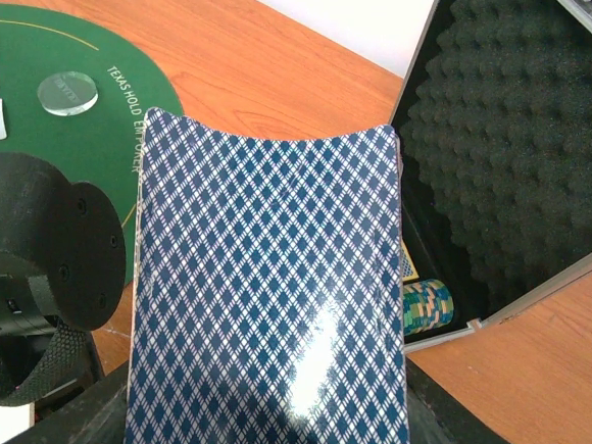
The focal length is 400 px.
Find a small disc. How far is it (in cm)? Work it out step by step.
Location: (66, 93)
Opposite edges: (38, 93), (97, 93)
Size in pixels = 97 - 38 = 59 px
True size ≈ 6.2 cm
Depth = focal length * true size / size in pixels = 400 * 6.2 / 59 = 42.0 cm
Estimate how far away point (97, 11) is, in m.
0.53
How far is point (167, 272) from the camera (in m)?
0.08
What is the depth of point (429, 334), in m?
0.32
